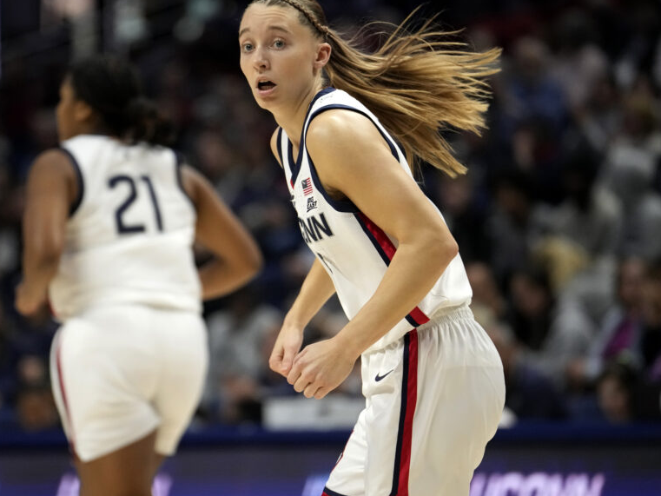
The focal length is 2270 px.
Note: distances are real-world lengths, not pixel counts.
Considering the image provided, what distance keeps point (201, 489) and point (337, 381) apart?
18.5 ft

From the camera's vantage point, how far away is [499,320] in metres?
15.4

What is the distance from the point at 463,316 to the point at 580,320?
9765 mm

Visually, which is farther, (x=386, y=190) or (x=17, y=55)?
(x=17, y=55)

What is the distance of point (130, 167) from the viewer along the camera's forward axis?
861 cm

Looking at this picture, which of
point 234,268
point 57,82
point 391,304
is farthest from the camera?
point 57,82

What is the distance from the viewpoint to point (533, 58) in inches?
851

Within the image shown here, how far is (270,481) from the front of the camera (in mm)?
10414

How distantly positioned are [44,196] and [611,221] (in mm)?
9322

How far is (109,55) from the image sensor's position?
9.25 m

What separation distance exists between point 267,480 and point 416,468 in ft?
16.9

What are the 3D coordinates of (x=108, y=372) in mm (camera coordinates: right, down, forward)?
(-793, 443, 8098)

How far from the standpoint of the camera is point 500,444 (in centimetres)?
987

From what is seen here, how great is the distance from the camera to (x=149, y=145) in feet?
29.0

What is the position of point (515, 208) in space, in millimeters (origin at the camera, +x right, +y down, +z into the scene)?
(1422, -300, 17491)

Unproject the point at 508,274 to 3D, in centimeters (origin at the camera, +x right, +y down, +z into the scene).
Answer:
(132, 19, 1692)

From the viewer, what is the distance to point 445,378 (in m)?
5.41

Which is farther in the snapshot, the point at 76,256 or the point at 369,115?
the point at 76,256

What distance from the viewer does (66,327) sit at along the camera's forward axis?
27.3ft

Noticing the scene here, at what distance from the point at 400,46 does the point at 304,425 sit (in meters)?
5.60

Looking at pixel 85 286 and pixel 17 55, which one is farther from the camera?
pixel 17 55

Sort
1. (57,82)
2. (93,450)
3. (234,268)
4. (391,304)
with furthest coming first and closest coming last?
(57,82)
(234,268)
(93,450)
(391,304)

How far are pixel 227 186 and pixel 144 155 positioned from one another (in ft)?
45.2
